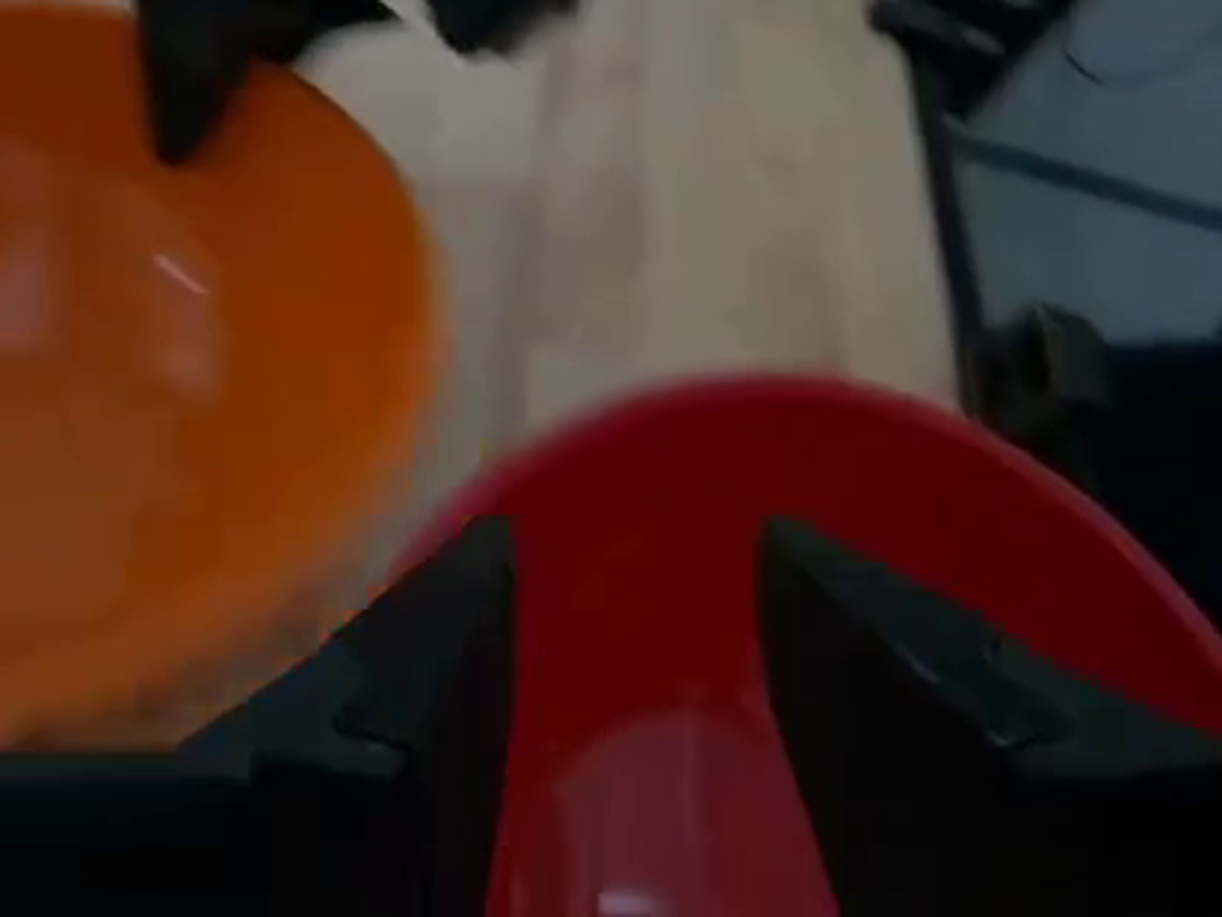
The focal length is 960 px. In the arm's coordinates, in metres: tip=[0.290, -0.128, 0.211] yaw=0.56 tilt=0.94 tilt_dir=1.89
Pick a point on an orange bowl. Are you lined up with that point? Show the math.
Orange bowl: pixel (19, 380)
Going straight down, the gripper lands at: (388, 813)
Gap right in the image ≈ -0.128 m
Gap up in the image ≈ 0.117 m
Image right, in the arm's axes = (cos(yaw), sin(yaw)) = (cos(0.56), sin(0.56)) = (0.847, 0.531)
Image up, in the arm's axes = (-sin(yaw), cos(yaw)) = (-0.531, 0.847)
Move = gap right * image right + gap up * image up = -0.128 * (0.847, 0.531) + 0.117 * (-0.531, 0.847) = (-0.171, 0.031) m
New position = tip + move = (0.290, -0.128) + (-0.171, 0.031) = (0.119, -0.097) m
Length of the move = sqrt((-0.171)^2 + 0.031^2) = 0.174 m
Lined up (within 0.02 m)? 0.174 >= 0.02, so no
